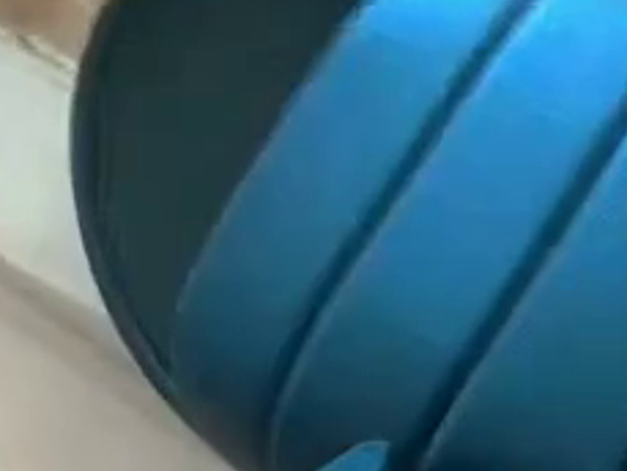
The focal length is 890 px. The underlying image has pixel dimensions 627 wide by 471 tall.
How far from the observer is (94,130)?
170 millimetres

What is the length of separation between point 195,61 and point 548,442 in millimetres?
96

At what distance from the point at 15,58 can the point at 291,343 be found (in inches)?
4.70

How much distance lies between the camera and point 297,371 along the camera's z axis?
0.402ft

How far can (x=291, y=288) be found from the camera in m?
0.12

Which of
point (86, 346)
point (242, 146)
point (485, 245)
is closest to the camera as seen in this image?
point (485, 245)

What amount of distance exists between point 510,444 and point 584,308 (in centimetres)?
1.9

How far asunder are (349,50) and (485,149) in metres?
0.03

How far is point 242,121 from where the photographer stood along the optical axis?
0.16 metres

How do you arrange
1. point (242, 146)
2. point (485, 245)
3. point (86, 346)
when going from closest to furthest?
point (485, 245), point (242, 146), point (86, 346)

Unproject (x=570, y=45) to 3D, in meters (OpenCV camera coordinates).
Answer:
(0.034, -0.025, 0.116)

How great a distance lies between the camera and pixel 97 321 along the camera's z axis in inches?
7.56

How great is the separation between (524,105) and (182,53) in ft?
0.24

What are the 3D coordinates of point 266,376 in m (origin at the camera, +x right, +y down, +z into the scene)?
(-0.006, 0.020, 0.126)

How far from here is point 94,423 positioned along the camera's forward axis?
0.19m

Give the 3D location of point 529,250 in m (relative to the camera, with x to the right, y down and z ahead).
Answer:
(0.027, 0.002, 0.109)

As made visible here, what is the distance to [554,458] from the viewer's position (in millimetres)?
101

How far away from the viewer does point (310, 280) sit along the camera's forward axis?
0.12m

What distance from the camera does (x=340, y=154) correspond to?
0.412 feet

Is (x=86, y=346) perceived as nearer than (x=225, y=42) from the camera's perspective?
No

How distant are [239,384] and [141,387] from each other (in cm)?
6.2

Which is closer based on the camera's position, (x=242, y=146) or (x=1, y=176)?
(x=242, y=146)
